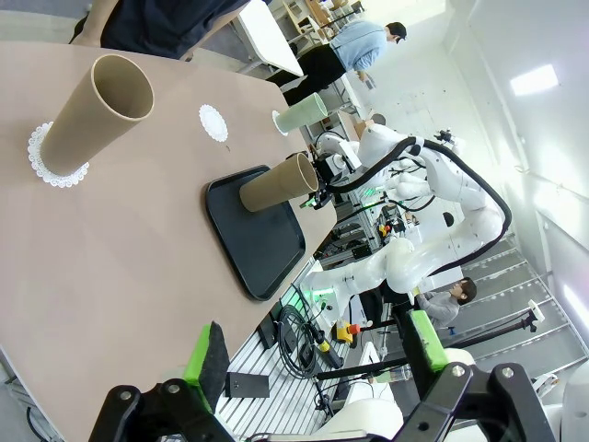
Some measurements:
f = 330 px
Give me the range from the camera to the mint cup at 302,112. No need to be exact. 104 cm.
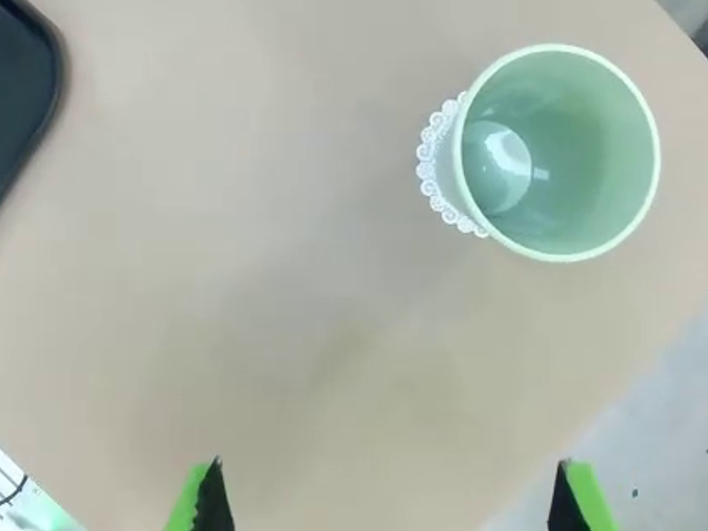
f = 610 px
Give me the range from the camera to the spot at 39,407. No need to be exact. 42 cm.
